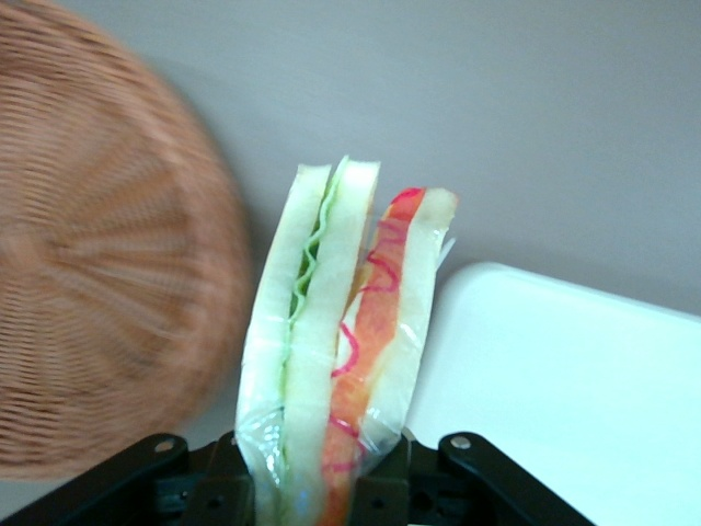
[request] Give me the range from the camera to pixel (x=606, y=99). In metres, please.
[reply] Roughly 0.282 m.
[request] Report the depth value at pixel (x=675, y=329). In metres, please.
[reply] Roughly 0.319 m.
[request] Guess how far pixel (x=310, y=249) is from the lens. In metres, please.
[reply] The camera is 0.121 m from pixel (x=310, y=249).
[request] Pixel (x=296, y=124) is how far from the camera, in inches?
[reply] Roughly 11.0 in.
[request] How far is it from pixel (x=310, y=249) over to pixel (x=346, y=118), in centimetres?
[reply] Just about 18.5 cm.
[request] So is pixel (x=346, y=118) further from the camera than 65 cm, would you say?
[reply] nope
